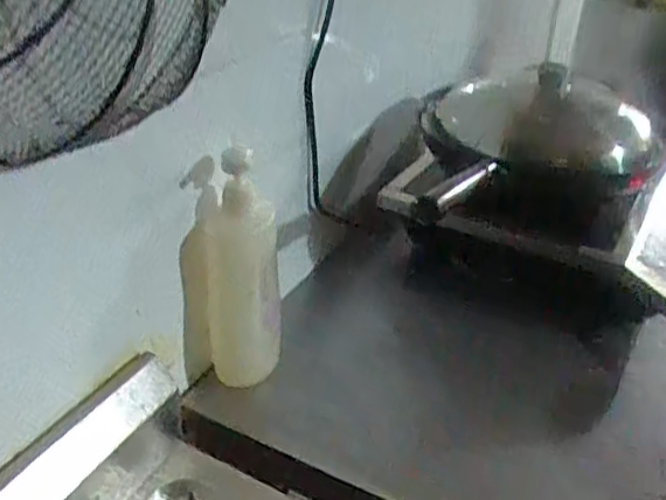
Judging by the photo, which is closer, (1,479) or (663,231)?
(1,479)

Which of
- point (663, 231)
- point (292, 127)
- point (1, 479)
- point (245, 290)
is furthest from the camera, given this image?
point (663, 231)

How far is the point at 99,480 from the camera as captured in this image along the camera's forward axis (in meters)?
0.65

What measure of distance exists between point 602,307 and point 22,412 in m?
0.68

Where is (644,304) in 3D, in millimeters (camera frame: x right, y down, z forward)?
(400, 70, 895)

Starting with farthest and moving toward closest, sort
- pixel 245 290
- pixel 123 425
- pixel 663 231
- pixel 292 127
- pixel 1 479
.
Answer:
pixel 663 231 → pixel 292 127 → pixel 245 290 → pixel 123 425 → pixel 1 479

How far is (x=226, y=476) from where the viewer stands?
0.71 metres

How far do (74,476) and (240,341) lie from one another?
233 mm

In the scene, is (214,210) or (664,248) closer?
(214,210)

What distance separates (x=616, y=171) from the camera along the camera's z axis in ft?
2.95

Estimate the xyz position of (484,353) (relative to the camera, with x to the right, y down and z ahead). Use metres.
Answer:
(0.205, 0.140, 0.943)

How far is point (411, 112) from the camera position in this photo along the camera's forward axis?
3.305ft

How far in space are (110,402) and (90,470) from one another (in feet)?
0.21

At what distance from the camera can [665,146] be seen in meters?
0.94

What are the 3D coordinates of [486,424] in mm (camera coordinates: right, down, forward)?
(195, 221, 883)

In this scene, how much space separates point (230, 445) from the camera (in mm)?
744

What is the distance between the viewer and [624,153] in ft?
2.97

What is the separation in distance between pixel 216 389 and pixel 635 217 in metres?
0.67

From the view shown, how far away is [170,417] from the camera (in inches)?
28.36

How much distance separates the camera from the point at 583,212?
3.272 feet

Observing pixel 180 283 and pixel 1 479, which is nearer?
pixel 1 479

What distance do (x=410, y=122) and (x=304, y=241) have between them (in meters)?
0.24

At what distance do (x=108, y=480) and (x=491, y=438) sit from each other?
0.46m
